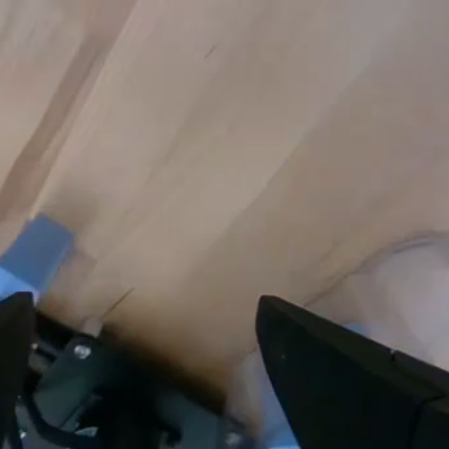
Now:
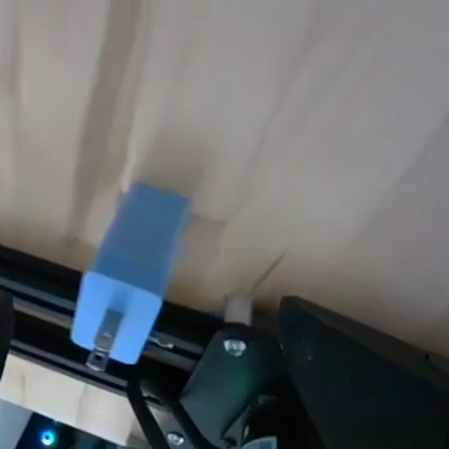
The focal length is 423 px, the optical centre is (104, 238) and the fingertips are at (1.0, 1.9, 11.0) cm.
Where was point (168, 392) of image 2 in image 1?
[26, 389]
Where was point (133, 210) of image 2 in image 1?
[34, 234]
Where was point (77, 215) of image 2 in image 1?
out of view
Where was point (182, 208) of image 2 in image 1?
[67, 241]
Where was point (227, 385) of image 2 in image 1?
[71, 383]
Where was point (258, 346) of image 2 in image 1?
[101, 353]
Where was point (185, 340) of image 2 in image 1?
[47, 342]
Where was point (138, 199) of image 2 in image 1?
[39, 227]
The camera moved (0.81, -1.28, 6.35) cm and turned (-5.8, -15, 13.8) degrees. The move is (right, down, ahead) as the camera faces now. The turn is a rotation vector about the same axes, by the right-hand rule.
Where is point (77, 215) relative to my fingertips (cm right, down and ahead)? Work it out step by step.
In image 1: out of view, so can't triangulate
Depth by eye ≈ 20.2 cm
Right of the camera = (x - centre x) × depth / focal length = (77 - 104) × 20.2 / 423 = -1.3 cm
Down from the camera = (y - centre y) × depth / focal length = (215 - 238) × 20.2 / 423 = -1.1 cm
From the fingertips = (right, down, depth) - fingertips = (-1.3, -1.1, 20.2) - (1.0, 1.9, 11.0) = (-2.3, -3.0, 9.2) cm
Between the fingers? no
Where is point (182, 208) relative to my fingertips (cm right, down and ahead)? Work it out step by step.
In image 1: (67, 241)
Lens distortion: small
With the camera's turn undone = (67, 241) rotated by (5.8, 15, -13.8) degrees = (174, 193)
Disparity in y = 193 - 208 = -15 px
Pixels from centre = 193 - 238 = -45 px
Depth = (focal length × move down - pixels from centre × move ahead) / disparity = (423 × (-1.28) - (-45) × 6.35) / (-15) = (-541.44 - (-285.75)) / (-15) = -255.69 / (-15) = 17.0 cm
Right of the camera = (x - centre x) × depth / focal length = (182 - 104) × 17.0 / 423 = 3.1 cm
Down from the camera = (y - centre y) × depth / focal length = (208 - 238) × 17.0 / 423 = -1.2 cm
From the fingertips = (right, down, depth) - fingertips = (3.1, -1.2, 17.0) - (1.0, 1.9, 11.0) = (2.1, -3.1, 6.0) cm
Between the fingers? no
